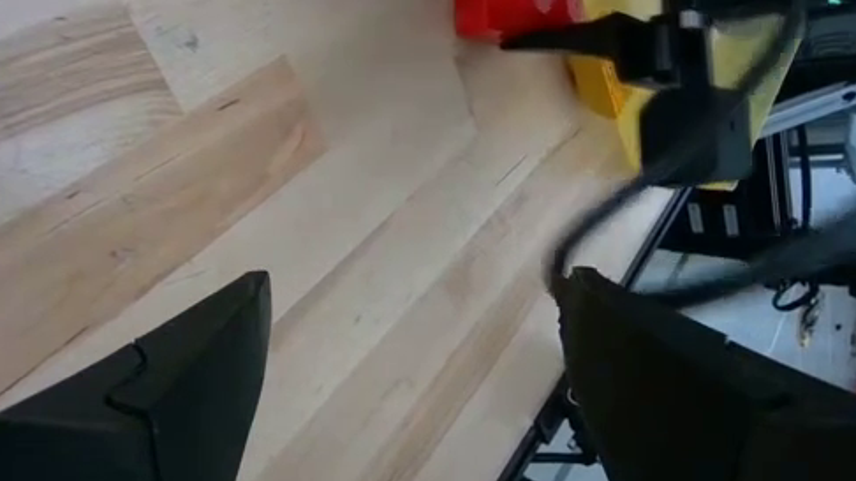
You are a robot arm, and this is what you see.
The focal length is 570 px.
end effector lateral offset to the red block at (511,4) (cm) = right: 6.0
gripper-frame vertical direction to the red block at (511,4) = up
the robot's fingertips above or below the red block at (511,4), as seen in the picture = below
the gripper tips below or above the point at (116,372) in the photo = above
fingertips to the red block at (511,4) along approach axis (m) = 0.189
